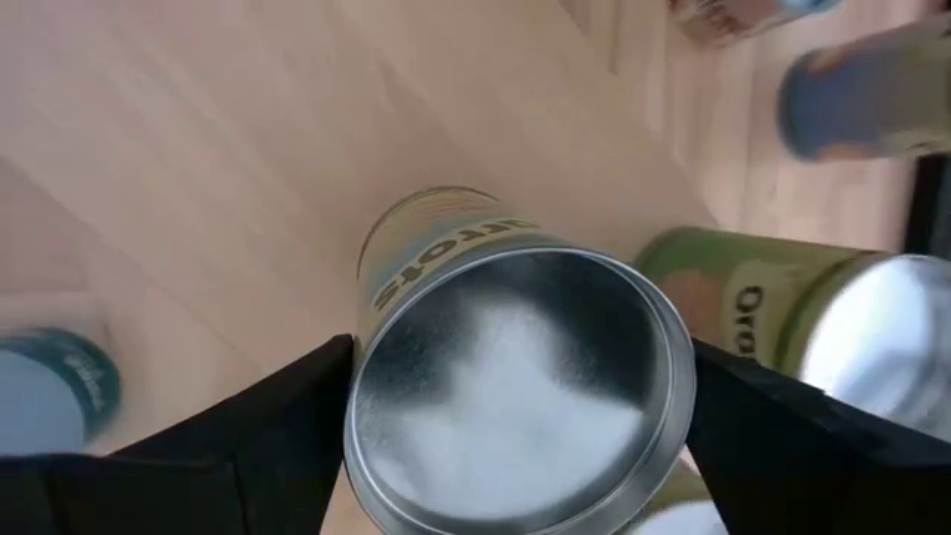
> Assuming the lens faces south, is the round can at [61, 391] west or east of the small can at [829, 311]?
east
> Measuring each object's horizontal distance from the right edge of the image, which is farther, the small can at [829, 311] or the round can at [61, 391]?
the round can
